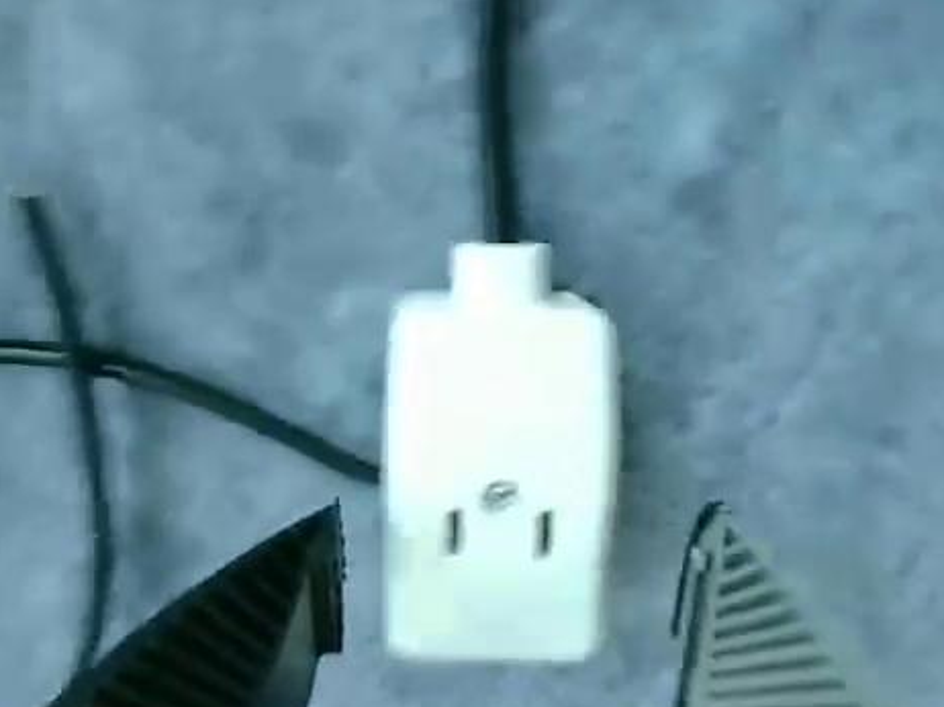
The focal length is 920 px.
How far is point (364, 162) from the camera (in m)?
0.12
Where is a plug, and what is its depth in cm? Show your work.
Pixel: (503, 366)
Endpoints: (501, 246), (501, 661)
Size in the image = 661 - 246 = 415 px
Real size: about 5.4 cm
Distance = focal length * real size / size in the image = 920 * 5.4 / 415 = 12.0 cm
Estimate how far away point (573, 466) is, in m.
0.12
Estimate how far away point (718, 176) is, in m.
0.12
